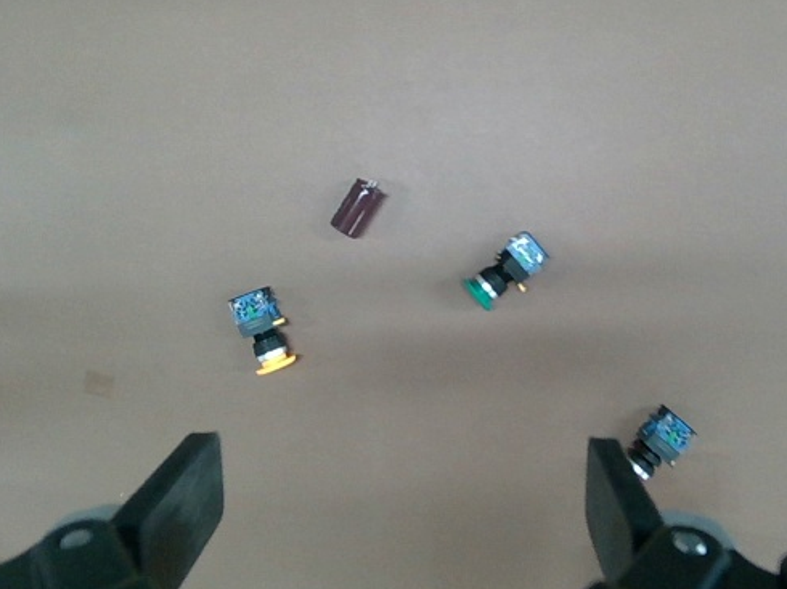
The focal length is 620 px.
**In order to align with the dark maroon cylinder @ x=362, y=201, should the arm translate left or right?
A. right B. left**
B

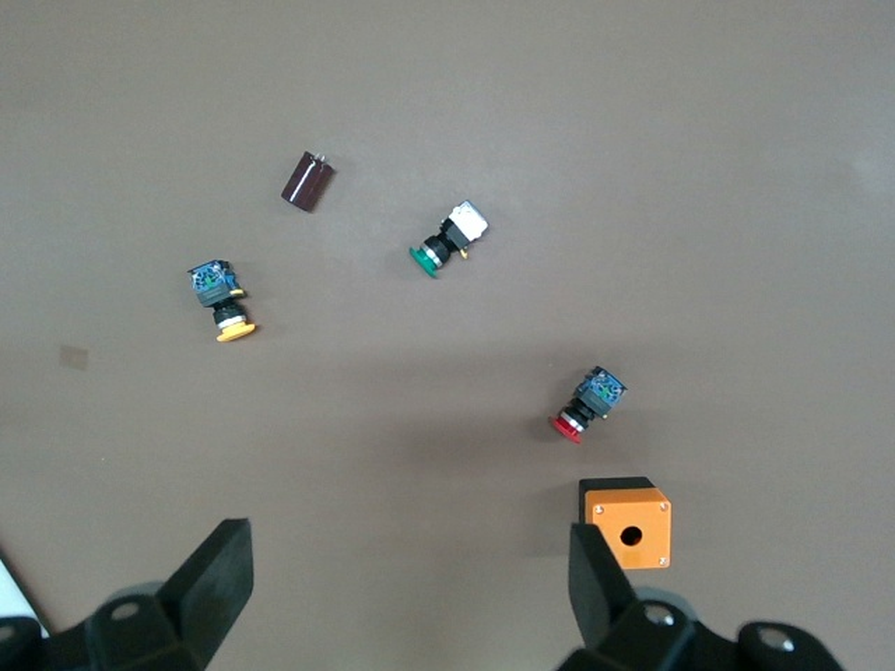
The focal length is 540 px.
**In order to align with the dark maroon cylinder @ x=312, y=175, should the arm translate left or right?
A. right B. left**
B

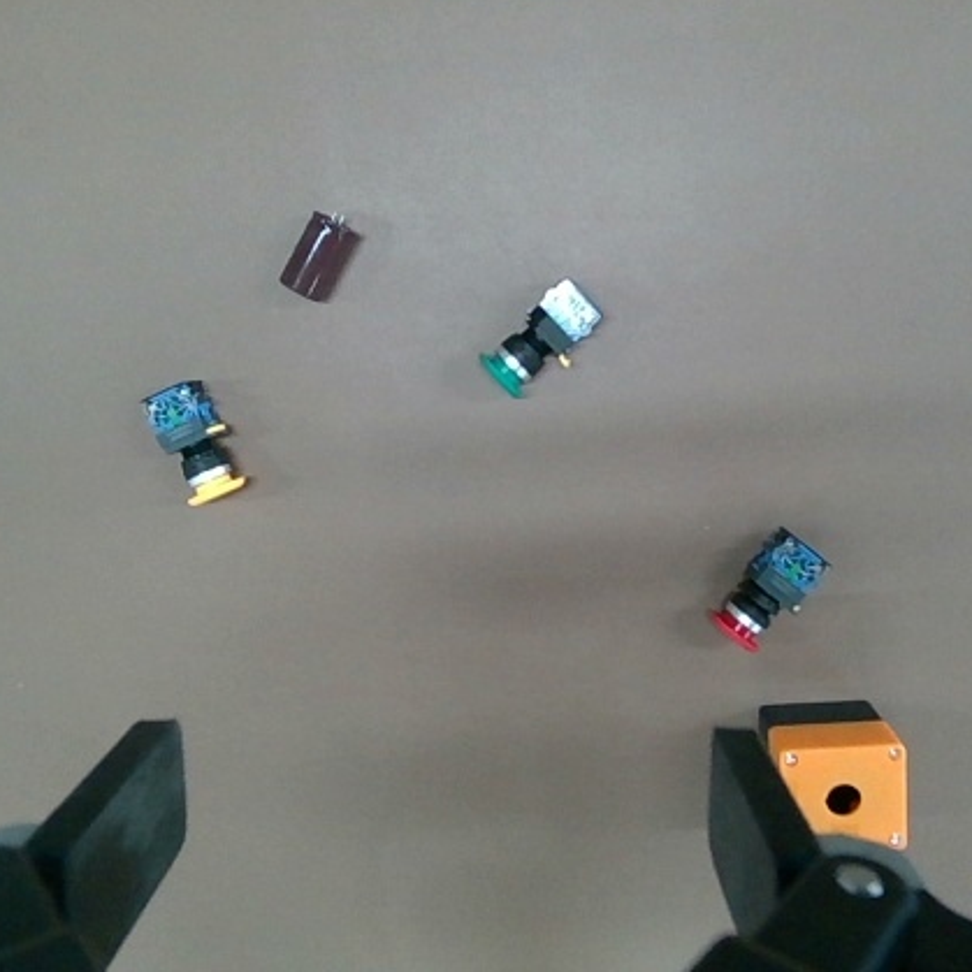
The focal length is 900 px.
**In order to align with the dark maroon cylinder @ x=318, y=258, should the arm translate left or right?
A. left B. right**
A

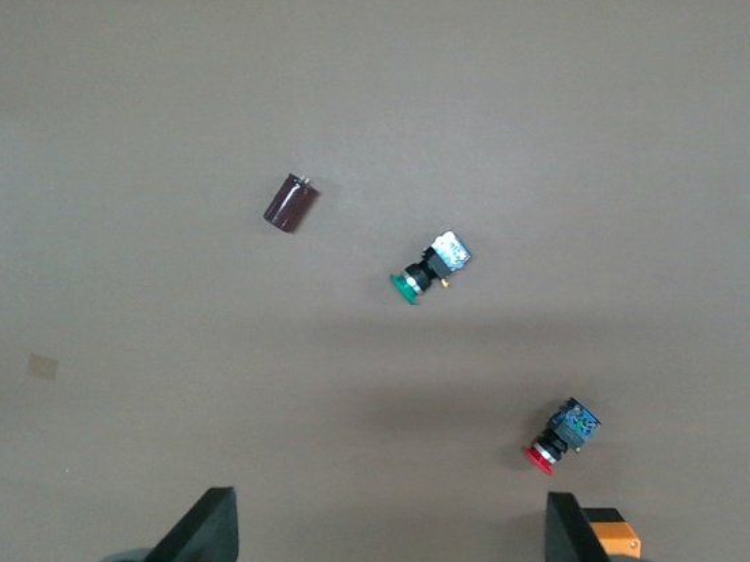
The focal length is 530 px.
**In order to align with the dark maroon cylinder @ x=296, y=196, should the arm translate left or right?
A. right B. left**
B

